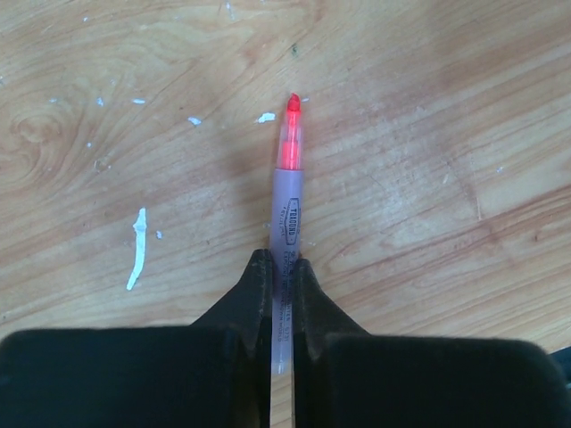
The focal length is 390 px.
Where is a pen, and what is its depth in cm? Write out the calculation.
Location: (288, 173)
Edges: (277, 373), (292, 94)
Apparent size = √((292 - 277)² + (373 - 94)²) = 279 px
Physical size ≈ 10.7 cm
Depth = focal length · physical size / apparent size = 390 · 10.7 / 279 = 15.0 cm
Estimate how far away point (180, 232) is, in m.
0.149
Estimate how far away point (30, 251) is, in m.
0.149
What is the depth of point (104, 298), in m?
0.154
